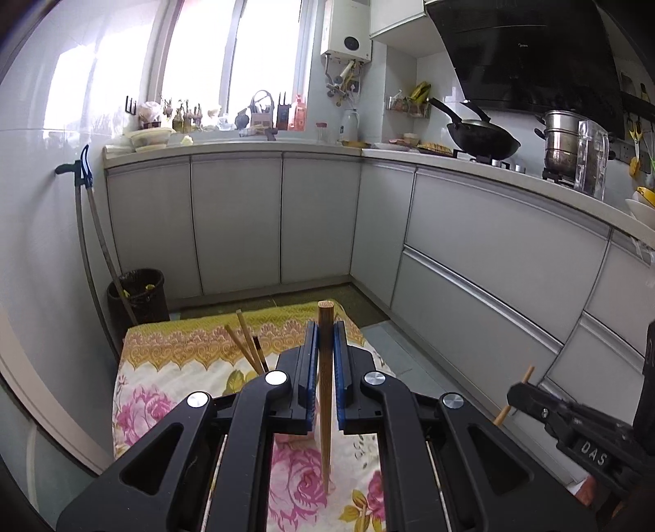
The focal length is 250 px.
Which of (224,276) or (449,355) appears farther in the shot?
(224,276)

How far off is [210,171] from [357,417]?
1.066 meters

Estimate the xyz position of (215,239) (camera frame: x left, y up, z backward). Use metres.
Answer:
(0.496, 0.124, -1.034)

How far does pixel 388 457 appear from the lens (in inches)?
1.95

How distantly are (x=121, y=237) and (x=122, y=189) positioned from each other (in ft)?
0.700

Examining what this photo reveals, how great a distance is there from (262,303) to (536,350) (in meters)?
1.175

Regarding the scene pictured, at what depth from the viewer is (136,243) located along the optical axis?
86.5 cm

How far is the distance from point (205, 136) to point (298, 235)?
2.915 feet

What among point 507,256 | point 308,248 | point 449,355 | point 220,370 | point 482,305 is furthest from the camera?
point 308,248

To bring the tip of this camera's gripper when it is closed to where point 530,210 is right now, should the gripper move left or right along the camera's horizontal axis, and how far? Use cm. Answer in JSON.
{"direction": "right", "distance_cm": 53.5}

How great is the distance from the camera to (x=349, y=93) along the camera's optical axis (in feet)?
4.807

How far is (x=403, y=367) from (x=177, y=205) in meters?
1.134

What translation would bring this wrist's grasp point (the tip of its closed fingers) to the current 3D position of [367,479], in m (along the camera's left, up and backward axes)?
(-0.063, -0.296, -0.156)

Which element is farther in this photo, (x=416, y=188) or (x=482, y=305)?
(x=416, y=188)

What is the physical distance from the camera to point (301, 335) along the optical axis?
1.975ft

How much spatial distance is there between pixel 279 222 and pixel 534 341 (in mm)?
1100

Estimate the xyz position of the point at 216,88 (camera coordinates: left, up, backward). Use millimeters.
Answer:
(736, 1188, -1239)

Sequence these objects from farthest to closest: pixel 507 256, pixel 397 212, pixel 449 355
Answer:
pixel 397 212 → pixel 449 355 → pixel 507 256

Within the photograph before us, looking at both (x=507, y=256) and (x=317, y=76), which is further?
(x=317, y=76)

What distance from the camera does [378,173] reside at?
3.559ft

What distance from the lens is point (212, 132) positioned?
1280 millimetres

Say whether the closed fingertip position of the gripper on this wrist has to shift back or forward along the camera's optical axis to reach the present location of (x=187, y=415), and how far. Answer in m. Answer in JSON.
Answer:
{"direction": "back", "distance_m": 0.075}

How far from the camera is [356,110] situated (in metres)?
1.500

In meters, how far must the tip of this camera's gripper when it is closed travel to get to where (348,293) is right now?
1.285

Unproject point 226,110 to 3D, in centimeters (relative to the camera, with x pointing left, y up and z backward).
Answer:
(66.4, 103.6, -133.1)

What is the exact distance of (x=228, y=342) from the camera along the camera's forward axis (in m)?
0.541

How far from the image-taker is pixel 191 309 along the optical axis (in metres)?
1.113
